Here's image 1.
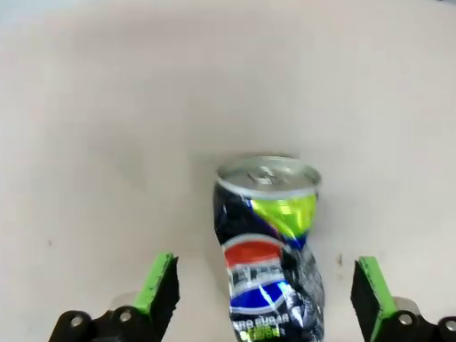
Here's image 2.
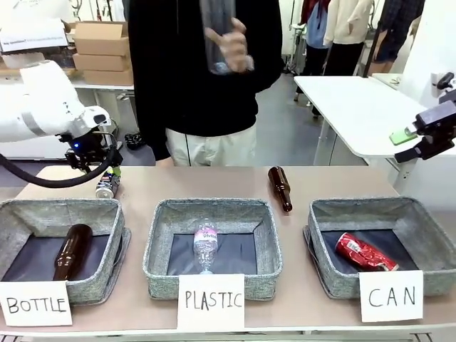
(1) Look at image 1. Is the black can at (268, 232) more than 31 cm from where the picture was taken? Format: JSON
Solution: {"result": false}
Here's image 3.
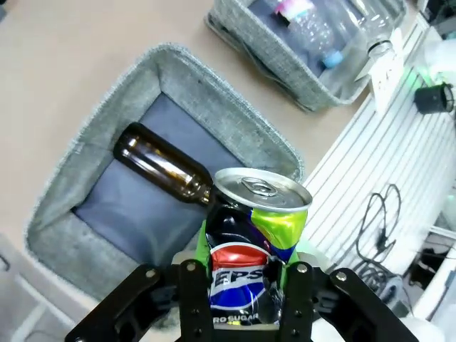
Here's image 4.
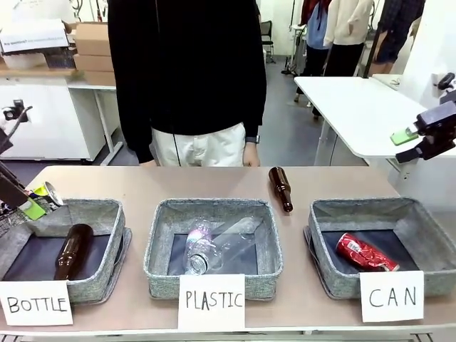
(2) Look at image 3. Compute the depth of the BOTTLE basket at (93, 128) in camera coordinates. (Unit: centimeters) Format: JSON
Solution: {"result_cm": 23.5}
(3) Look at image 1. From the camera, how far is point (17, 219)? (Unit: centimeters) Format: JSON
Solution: {"result_cm": 19.2}
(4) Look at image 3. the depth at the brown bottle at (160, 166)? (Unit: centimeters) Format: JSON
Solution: {"result_cm": 30.2}
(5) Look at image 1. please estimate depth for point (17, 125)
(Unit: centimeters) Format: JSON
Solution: {"result_cm": 17.6}
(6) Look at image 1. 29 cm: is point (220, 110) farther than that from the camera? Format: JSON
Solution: {"result": false}
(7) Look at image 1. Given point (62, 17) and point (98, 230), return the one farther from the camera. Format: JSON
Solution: {"result": "point (98, 230)"}
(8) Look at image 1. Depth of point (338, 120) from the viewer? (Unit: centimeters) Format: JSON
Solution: {"result_cm": 17.9}
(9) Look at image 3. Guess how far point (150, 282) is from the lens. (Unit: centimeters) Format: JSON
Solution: {"result_cm": 9.6}
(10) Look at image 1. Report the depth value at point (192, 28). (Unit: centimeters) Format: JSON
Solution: {"result_cm": 16.7}
